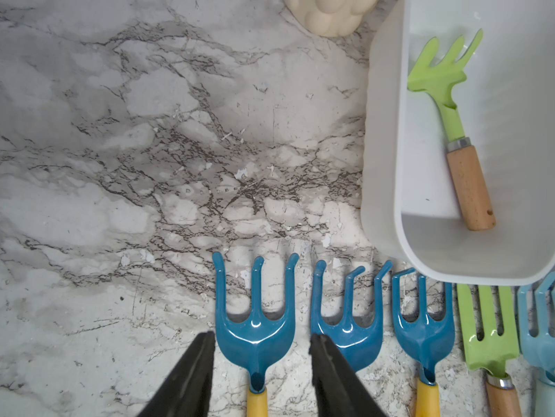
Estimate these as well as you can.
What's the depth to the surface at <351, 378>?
Close to 6.9 centimetres.
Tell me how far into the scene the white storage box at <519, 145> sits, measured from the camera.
24.1 centimetres from the camera.
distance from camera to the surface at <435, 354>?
It's roughly 24.0 centimetres from the lens.
